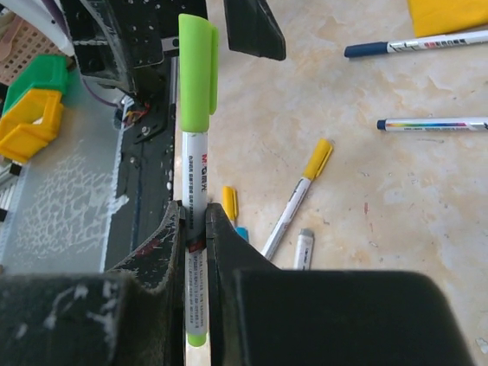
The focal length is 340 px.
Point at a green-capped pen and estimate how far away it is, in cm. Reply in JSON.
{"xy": [198, 35], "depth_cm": 11.6}
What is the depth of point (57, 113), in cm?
78.3
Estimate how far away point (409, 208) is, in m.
0.26
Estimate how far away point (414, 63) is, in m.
0.31
